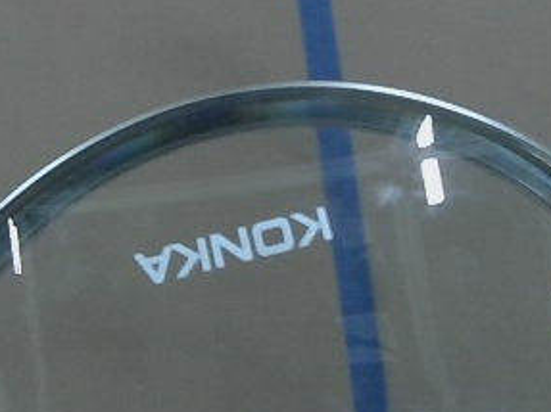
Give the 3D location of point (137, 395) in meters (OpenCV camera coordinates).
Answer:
(-0.038, 0.052, 0.250)

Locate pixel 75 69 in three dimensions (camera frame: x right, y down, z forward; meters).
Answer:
(-0.060, -0.041, 0.264)

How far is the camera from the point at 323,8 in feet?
0.882

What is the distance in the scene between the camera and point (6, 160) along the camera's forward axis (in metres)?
0.262

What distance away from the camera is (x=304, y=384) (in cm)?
25.9

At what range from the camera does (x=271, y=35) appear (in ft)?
0.878

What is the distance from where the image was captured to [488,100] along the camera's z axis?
272mm

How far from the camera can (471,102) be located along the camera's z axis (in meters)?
0.272

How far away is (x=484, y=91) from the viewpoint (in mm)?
272

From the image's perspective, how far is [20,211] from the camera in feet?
0.619

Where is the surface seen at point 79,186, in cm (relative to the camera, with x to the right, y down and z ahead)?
(-4.2, -0.4, 19.2)

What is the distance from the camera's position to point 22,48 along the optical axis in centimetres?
26.3
